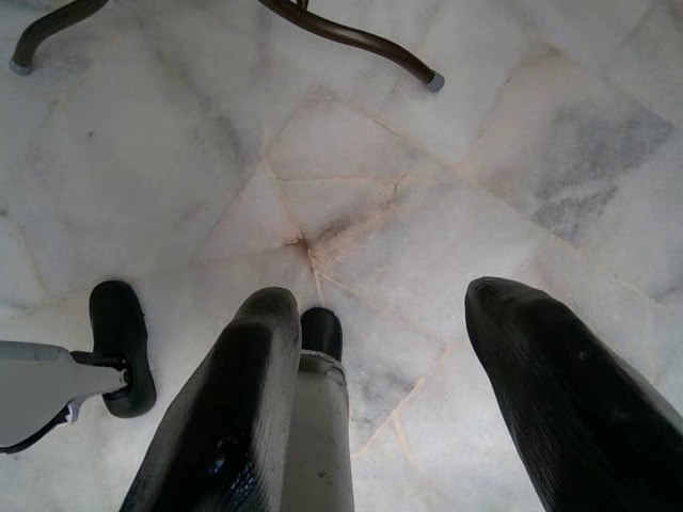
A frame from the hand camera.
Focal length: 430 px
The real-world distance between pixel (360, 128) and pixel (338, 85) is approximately 7.5 cm.
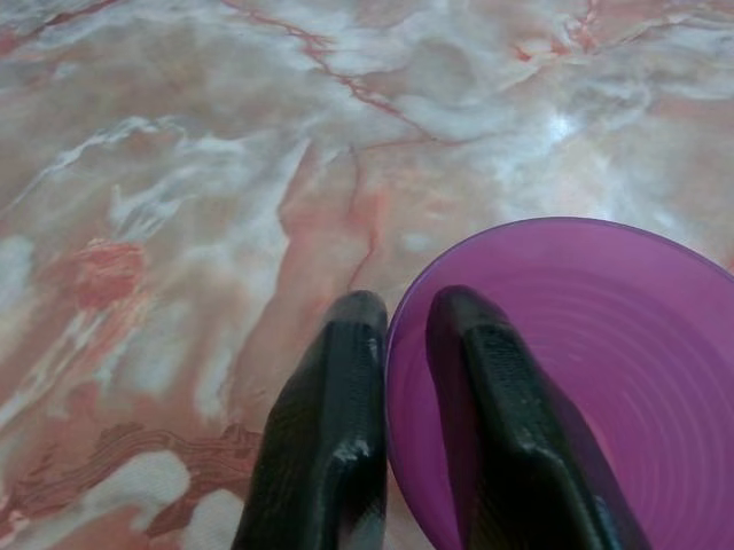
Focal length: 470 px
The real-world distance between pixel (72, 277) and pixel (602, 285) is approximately 22.1 cm.
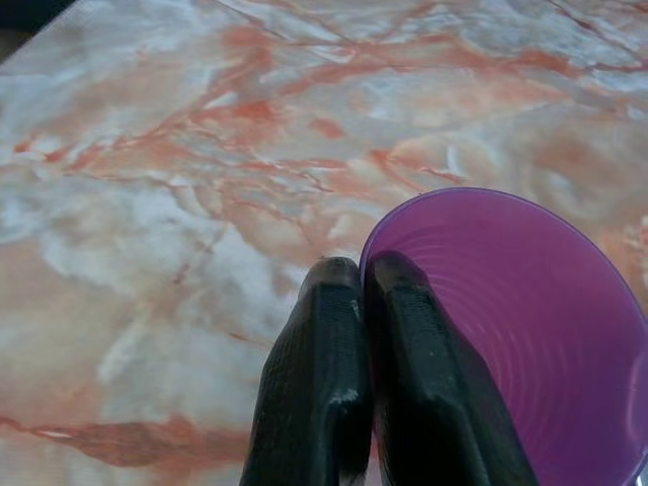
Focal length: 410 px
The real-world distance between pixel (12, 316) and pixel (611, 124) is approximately 43.5 cm.
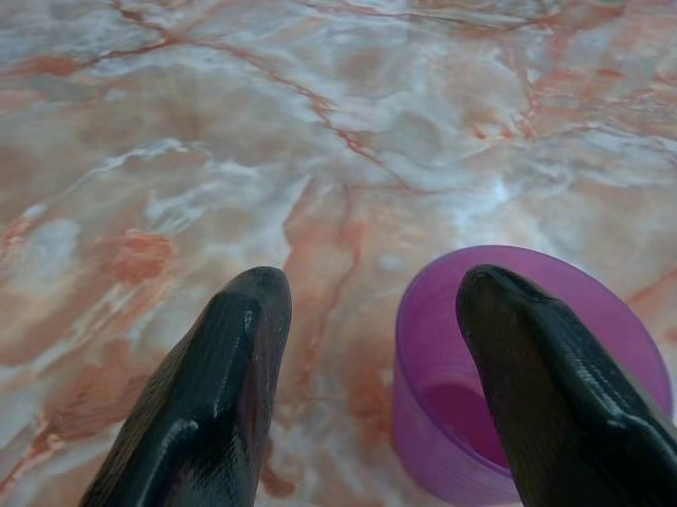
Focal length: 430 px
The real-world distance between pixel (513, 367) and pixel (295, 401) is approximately 13.4 cm.
